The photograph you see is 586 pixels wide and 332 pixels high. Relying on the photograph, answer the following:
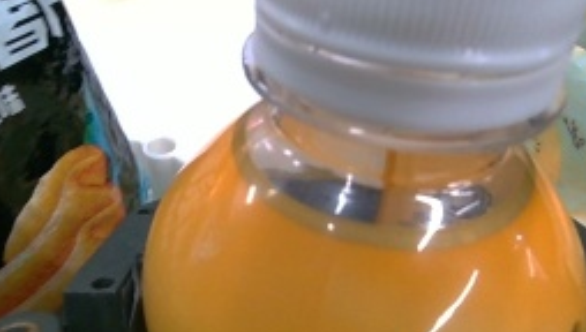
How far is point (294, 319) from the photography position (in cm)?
5.8

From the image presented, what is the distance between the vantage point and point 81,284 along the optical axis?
0.07 meters

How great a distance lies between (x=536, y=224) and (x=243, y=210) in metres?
0.04

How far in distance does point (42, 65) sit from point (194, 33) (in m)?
0.27

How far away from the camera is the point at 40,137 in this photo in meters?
0.12

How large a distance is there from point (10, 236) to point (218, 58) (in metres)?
0.26

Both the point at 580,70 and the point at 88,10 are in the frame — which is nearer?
the point at 580,70

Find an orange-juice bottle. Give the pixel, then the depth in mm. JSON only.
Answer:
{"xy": [358, 303], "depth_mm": 57}

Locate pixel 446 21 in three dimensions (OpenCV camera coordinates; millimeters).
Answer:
(15, -14, 49)

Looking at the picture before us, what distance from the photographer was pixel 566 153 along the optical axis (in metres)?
0.17

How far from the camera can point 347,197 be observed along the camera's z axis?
0.198 ft

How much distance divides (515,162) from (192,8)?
0.39m

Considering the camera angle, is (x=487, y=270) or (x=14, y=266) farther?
(x=14, y=266)

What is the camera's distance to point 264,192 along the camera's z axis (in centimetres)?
6.4

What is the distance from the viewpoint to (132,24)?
0.38 meters

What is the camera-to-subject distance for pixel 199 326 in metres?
0.06

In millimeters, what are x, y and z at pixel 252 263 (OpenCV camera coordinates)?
(-5, 12, 61)

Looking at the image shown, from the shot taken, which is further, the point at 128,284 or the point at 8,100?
the point at 8,100
